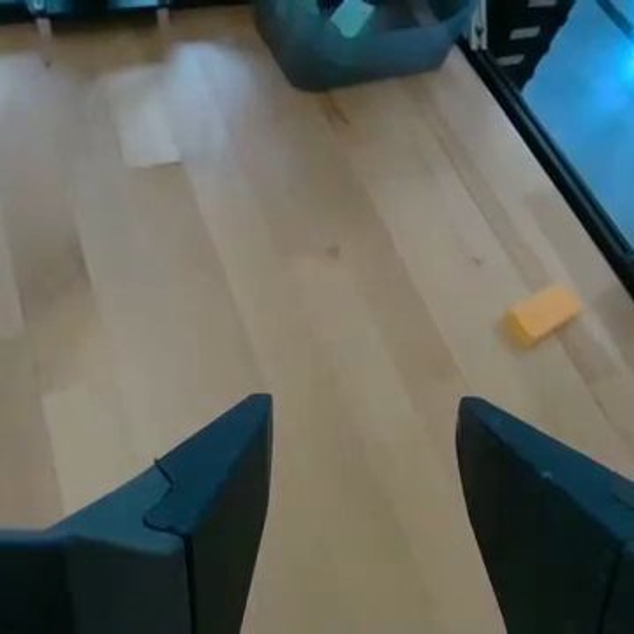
* **the small orange wooden bar forward offset from the jaw tips along the gripper's axis:** 33 centimeters
* **left or right from the gripper to the small orange wooden bar:** right
